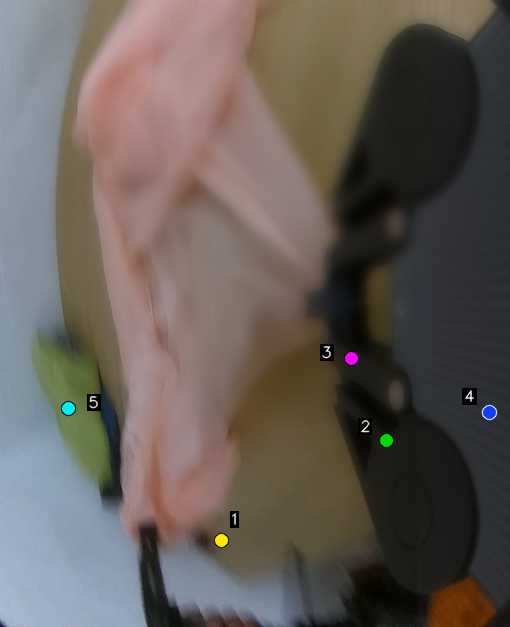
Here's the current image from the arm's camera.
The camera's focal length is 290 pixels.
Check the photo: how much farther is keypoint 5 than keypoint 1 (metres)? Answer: About 0.082 m further away.
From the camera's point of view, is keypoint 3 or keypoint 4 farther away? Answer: Keypoint 3 sits farther back.
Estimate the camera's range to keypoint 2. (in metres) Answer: Maybe 0.062 m.
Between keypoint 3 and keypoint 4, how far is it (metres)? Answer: About 0.051 m apart.
